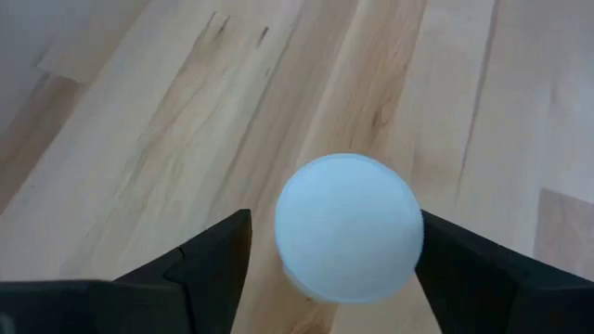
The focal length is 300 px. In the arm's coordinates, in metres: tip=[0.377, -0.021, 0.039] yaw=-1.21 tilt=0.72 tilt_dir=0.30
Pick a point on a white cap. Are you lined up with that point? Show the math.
White cap: pixel (348, 227)
Where the gripper would land if lowered vertically: (327, 222)
Offset right in the image ≈ 0.003 m
Offset up in the image ≈ -0.006 m
Image right, in the arm's axes = (cos(yaw), sin(yaw)) = (cos(-1.21), sin(-1.21)) = (0.353, -0.936)
Image up, in the arm's axes = (-sin(yaw), cos(yaw)) = (0.936, 0.353)
Move = offset right * image right + offset up * image up = 0.003 * (0.353, -0.936) + (-0.006) * (0.936, 0.353) = (-0.005, -0.005) m
New position = tip + move = (0.377, -0.021) + (-0.005, -0.005) = (0.372, -0.026) m
Distance to move = sqrt((-0.005)^2 + (-0.005)^2) = 0.007 m
Lined up (within 0.02 m)? 0.007 < 0.02, so yes
